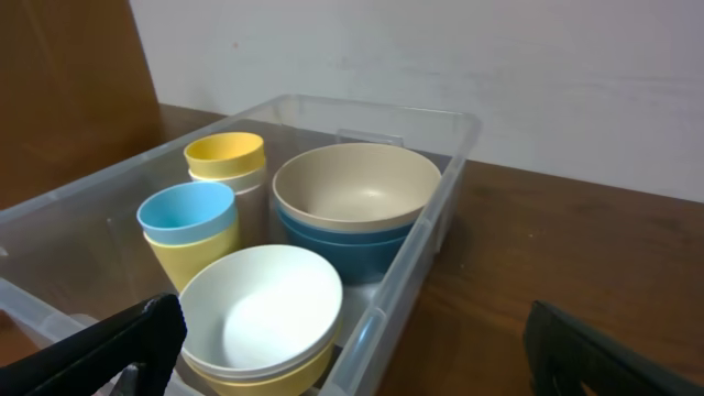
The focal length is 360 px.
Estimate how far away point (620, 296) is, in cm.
34.0
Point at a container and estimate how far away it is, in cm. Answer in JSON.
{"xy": [77, 257], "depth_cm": 28.0}
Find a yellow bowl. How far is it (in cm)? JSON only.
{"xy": [304, 380], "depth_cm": 23.3}
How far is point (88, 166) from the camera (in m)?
0.652
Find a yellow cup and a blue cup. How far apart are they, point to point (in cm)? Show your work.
Yellow cup: at (184, 259), depth ≈ 28.4 cm
Blue cup: at (187, 213), depth ≈ 33.2 cm
Gap across the image ≈ 3.9 cm
Depth gap = 33.2 - 28.4 = 4.8 cm
Distance = √(gap across the image² + depth gap²) = √(3.9² + 4.8²) = 6.2 cm
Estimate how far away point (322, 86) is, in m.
0.713
